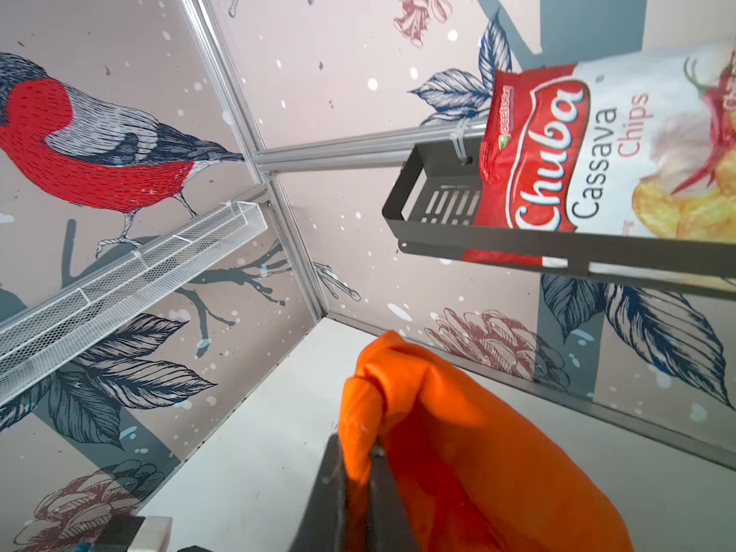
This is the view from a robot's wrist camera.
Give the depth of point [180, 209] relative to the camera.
roughly 59 cm
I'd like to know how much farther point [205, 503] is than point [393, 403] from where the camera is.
roughly 43 cm
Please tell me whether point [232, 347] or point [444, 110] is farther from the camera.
point [232, 347]
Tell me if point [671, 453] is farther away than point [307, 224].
nope
